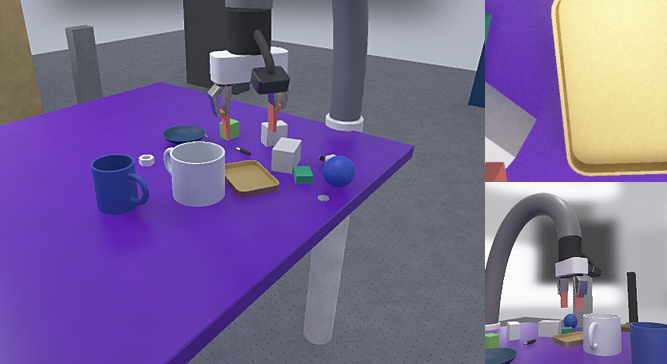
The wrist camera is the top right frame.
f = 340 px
Query: the depth at the tray near (630, 77)? Round it.
Result: approximately 0.20 meters
Query: Need depth of pixel (650, 39) from the camera. Round it.
Result: approximately 0.19 meters
Query: Give me the range from the camera to pixel (490, 108). Round it.
Result: approximately 0.19 meters
